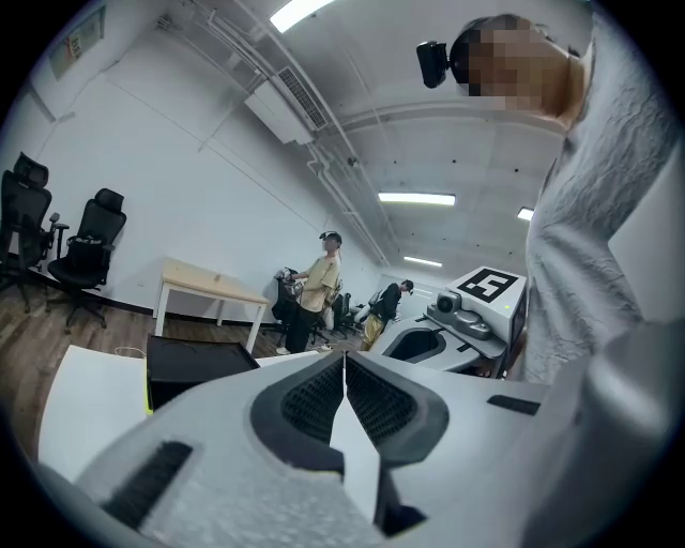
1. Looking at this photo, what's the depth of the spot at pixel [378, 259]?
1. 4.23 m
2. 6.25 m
2.
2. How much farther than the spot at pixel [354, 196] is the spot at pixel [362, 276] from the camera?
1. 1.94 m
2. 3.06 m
1.
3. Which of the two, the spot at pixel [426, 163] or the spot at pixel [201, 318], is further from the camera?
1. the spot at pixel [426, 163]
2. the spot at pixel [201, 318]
1.
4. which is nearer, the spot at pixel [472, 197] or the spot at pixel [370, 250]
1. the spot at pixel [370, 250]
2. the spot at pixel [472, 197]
2.
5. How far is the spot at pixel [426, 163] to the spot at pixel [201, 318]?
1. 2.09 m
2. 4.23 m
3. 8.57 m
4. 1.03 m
2.
